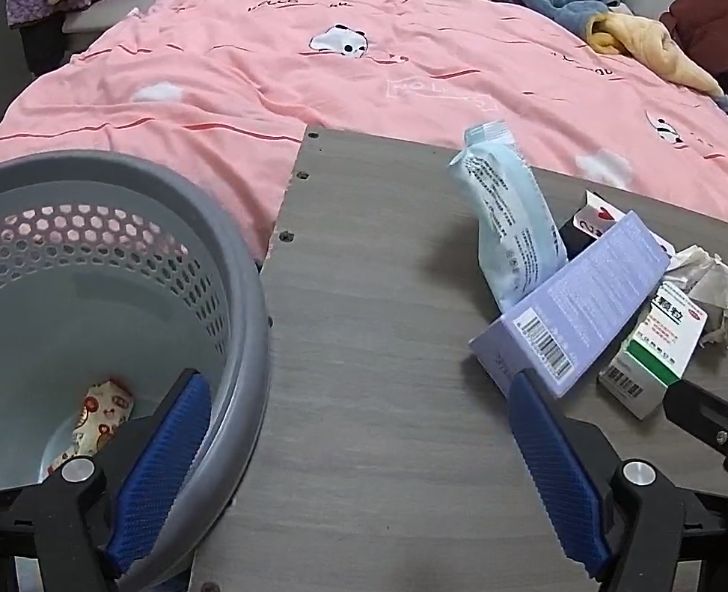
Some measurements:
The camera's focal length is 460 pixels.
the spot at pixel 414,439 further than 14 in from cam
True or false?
false
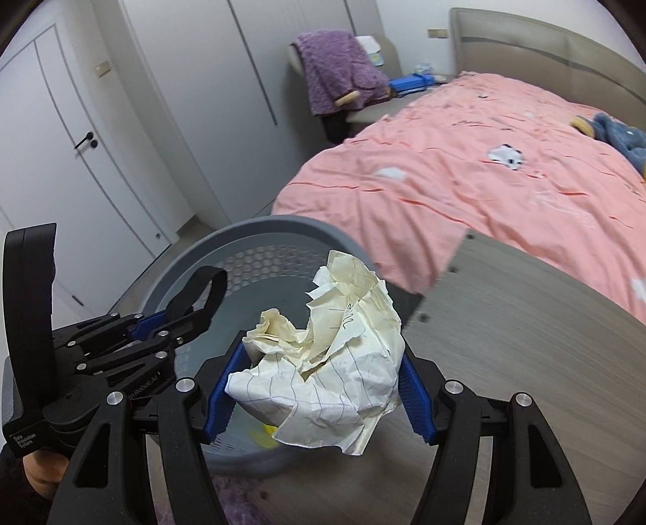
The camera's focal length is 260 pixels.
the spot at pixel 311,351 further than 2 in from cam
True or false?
true
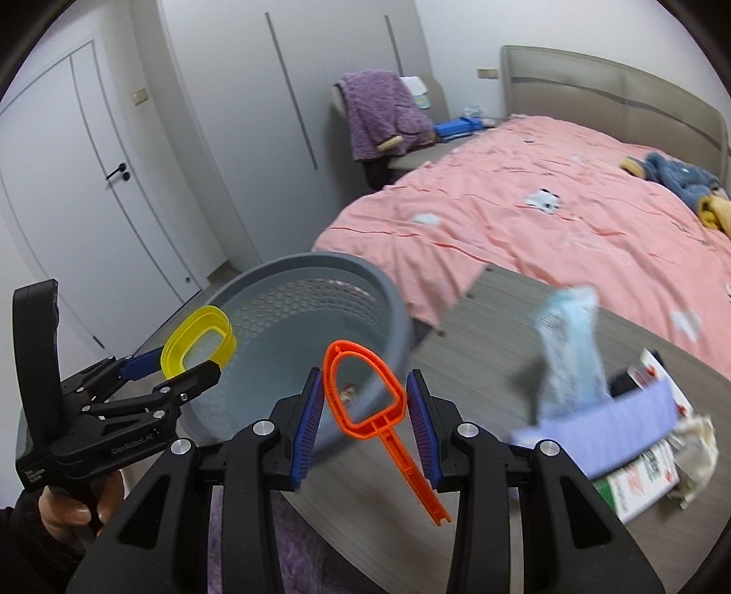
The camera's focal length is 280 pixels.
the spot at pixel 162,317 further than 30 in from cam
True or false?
true
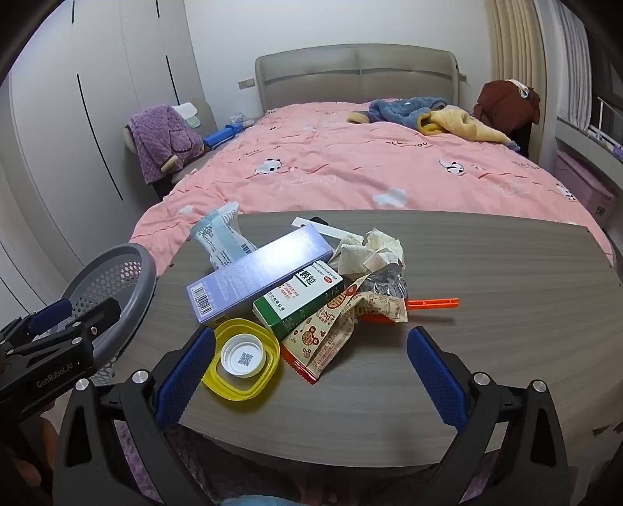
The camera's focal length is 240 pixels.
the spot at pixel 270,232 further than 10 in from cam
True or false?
true
